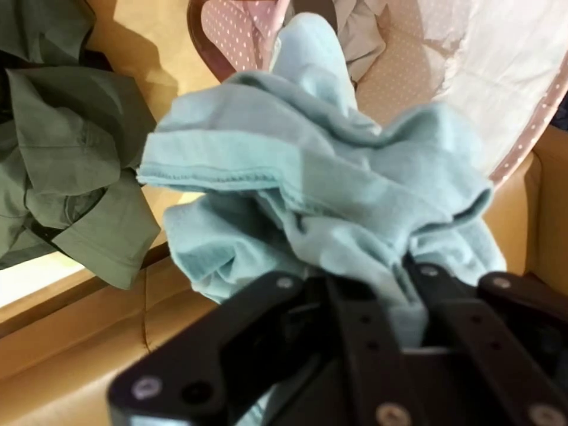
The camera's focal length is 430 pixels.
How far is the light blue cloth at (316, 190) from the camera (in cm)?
13.4
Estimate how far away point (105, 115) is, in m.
0.680
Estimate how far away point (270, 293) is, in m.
0.116
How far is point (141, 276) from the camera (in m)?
1.387
